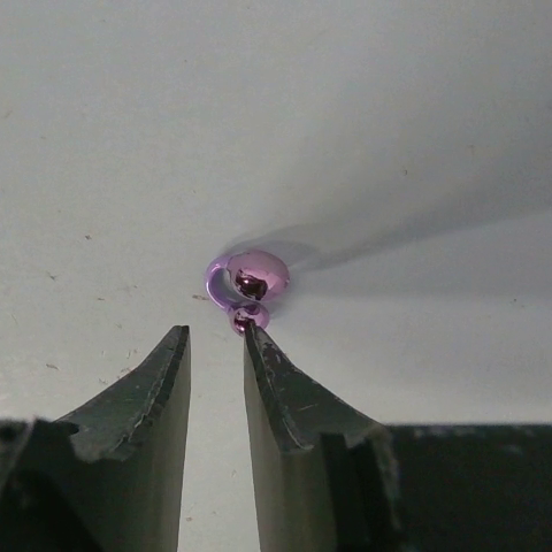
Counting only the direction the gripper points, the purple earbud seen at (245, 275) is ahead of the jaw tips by 2.2cm.
